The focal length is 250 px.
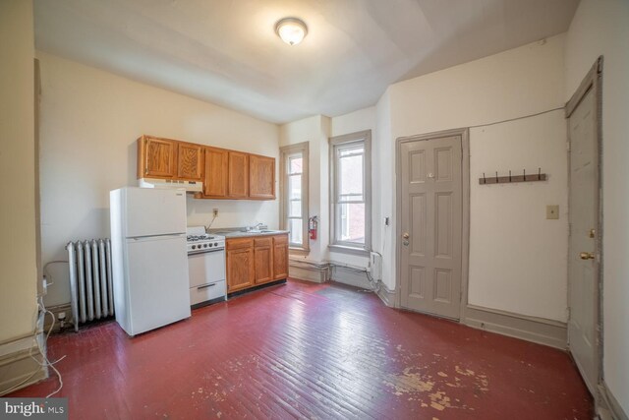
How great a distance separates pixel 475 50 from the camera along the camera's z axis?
8.67 ft

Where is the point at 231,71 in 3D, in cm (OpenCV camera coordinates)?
(-103, -172, 308)

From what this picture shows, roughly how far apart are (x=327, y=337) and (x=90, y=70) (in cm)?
416

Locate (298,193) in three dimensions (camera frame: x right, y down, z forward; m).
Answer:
(-0.33, -0.34, 5.06)

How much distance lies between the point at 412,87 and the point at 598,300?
9.04 ft

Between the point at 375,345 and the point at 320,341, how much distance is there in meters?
0.55

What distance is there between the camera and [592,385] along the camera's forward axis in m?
1.76

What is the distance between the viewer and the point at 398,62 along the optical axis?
2.88 metres

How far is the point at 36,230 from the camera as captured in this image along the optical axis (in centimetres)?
204

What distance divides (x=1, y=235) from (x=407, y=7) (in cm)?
361

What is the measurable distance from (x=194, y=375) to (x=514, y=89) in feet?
13.3

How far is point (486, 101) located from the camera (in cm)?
274

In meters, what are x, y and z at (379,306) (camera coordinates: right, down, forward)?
(0.91, 1.34, 3.45)

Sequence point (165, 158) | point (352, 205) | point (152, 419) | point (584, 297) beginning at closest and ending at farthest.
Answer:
point (152, 419) → point (584, 297) → point (165, 158) → point (352, 205)

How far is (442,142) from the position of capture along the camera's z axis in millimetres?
2992

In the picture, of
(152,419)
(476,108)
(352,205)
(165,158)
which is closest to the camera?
(152,419)

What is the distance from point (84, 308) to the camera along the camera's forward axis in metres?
2.75

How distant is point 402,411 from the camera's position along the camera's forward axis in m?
1.65

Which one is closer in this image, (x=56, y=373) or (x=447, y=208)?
(x=56, y=373)

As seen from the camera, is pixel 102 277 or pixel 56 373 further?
pixel 102 277

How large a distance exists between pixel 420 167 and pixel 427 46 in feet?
4.28

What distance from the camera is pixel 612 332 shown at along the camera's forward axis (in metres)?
1.48

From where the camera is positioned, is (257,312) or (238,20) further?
(257,312)
